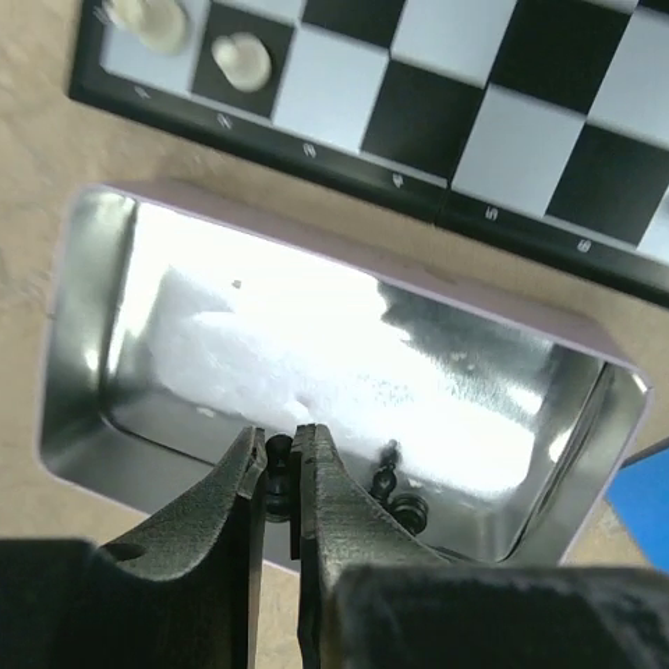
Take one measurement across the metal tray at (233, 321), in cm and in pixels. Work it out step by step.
Physical span ≈ 19.3 cm
Edge pixels: (50, 309), (600, 494)
Span in pixels = √((600 − 50)² + (494 − 309)²) = 580 px
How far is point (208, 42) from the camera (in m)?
0.199
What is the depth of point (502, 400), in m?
0.229
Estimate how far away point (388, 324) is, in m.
0.230
